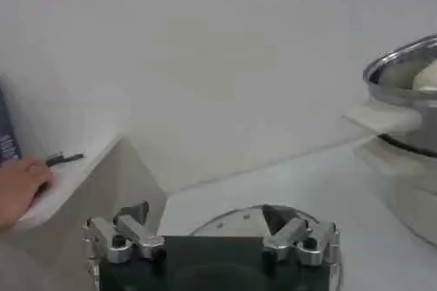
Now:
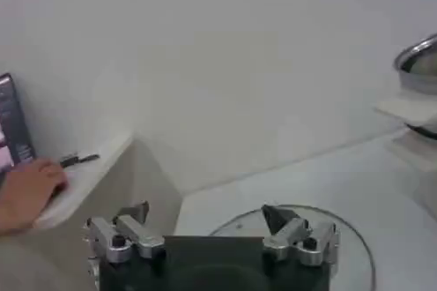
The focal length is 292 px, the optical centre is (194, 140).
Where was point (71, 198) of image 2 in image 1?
[56, 197]
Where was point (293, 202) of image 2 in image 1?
[273, 202]
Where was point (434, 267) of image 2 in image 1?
[396, 265]
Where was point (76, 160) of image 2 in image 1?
[61, 159]
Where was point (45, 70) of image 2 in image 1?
[31, 69]
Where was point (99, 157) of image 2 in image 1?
[84, 156]
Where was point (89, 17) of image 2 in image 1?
[76, 17]
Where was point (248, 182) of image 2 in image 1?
[230, 183]
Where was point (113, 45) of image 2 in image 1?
[99, 46]
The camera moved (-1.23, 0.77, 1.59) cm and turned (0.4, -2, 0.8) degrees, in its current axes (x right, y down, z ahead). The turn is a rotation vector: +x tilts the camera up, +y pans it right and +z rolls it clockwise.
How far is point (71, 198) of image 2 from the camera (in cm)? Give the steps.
In image 1: (56, 197)
Lens distortion: small
Corrected for the turn = (56, 197) rotated by (-0.4, 2, -0.8) degrees = (69, 200)
Disparity in x = 69 − 71 = -2 px, too small to triangulate
Estimated depth ≈ 44.8 cm
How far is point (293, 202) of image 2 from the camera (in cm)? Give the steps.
In image 1: (273, 202)
Lens distortion: small
Corrected for the turn = (273, 202) rotated by (-0.4, 2, -0.8) degrees = (285, 204)
Disparity in x = 285 − 293 = -8 px, too small to triangulate
Estimated depth ≈ 56.3 cm
